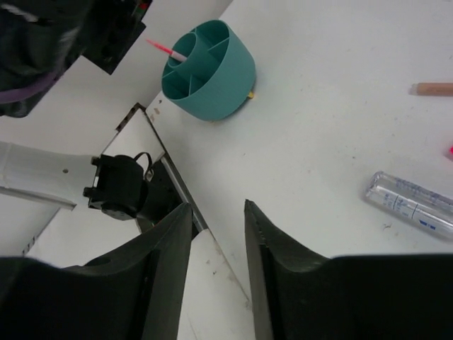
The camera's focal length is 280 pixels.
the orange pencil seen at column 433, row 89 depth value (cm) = 29.6
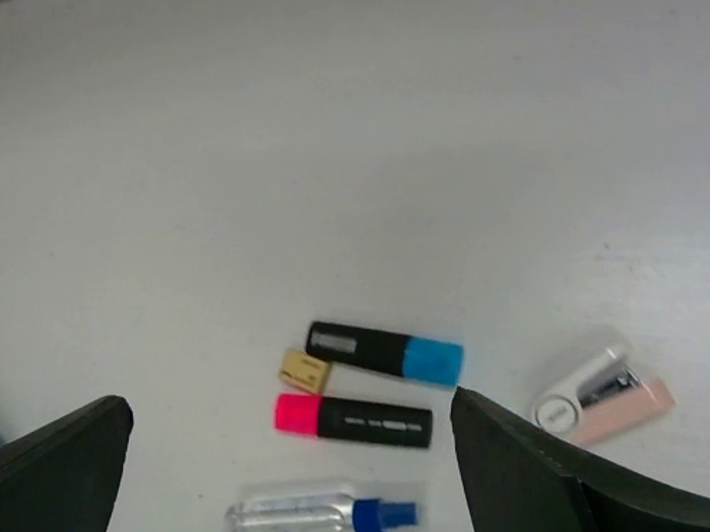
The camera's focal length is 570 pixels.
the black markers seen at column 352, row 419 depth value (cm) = 35.6
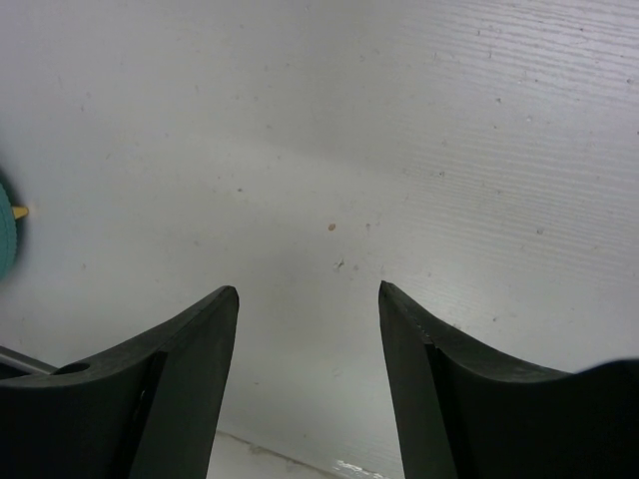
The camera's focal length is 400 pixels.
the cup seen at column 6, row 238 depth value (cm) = 32.2
